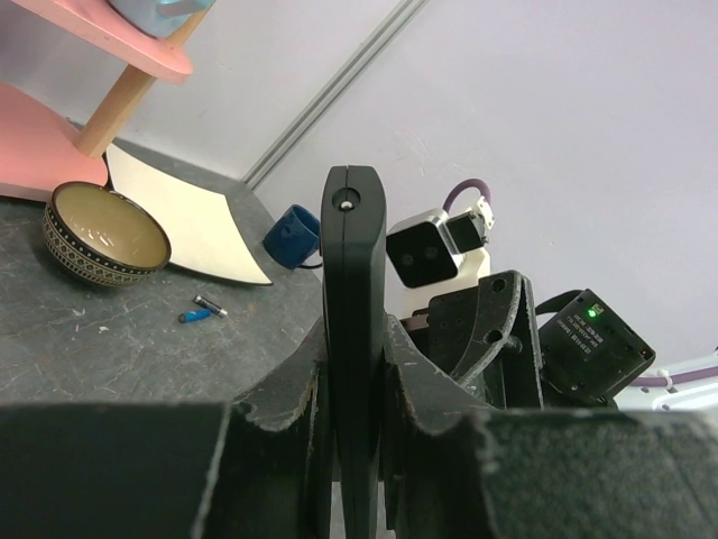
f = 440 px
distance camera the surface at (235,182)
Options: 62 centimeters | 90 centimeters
90 centimeters
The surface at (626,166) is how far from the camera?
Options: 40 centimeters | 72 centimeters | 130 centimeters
72 centimeters
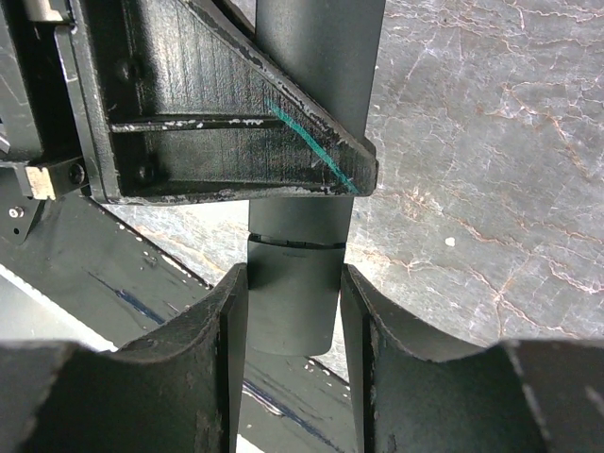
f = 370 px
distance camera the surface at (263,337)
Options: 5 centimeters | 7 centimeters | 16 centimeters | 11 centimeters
16 centimeters
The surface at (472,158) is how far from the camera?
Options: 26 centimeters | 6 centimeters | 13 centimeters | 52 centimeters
26 centimeters
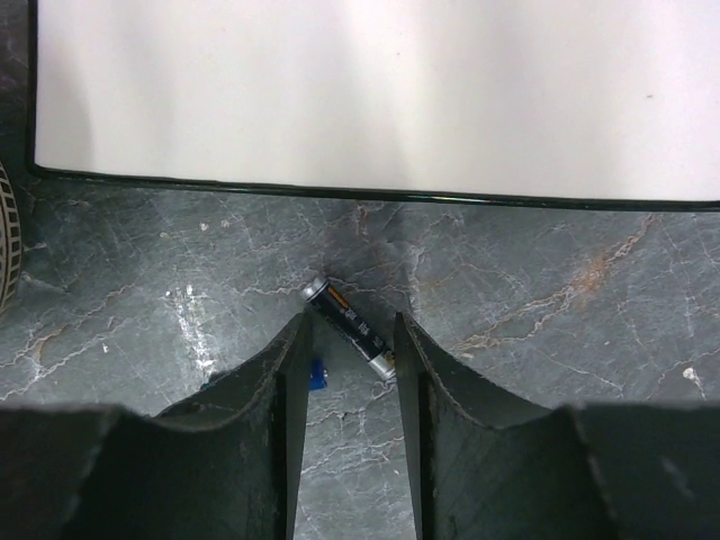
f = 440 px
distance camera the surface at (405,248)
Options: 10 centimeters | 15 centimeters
15 centimeters
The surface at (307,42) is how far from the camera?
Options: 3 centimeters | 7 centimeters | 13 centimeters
13 centimeters
